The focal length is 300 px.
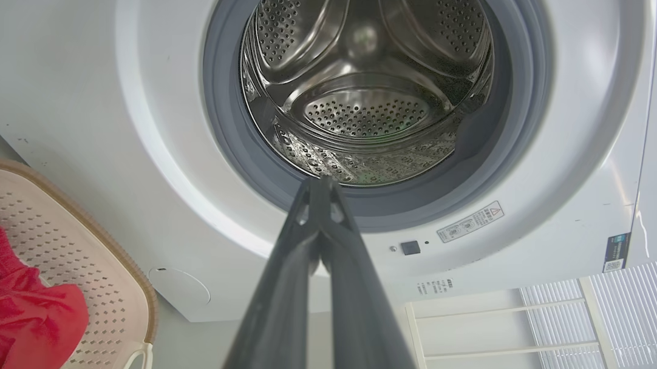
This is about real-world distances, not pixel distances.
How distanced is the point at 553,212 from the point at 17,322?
1.943 ft

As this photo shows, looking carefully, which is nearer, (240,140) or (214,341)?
(240,140)

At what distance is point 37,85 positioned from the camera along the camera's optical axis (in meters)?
0.318

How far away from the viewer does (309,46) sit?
0.641 meters

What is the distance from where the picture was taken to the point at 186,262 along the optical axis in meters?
0.473

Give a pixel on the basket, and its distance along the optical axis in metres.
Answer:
[115,255], 0.376 metres

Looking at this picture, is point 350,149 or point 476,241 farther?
point 350,149

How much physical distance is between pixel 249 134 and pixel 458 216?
0.285 meters

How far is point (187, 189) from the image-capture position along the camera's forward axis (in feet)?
1.289

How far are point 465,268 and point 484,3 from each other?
31.1cm

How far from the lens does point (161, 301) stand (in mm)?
572

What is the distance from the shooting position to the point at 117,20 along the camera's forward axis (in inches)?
10.50

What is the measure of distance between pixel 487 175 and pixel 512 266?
14.1cm

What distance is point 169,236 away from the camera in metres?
0.441

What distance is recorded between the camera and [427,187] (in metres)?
0.399

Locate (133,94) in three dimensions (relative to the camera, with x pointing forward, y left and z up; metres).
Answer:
(0.317, 0.214, 0.098)

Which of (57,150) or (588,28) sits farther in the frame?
(57,150)

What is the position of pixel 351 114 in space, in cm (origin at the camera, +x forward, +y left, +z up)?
(73.2, -5.5, 17.2)

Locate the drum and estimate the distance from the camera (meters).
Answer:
(366, 73), 0.664 meters
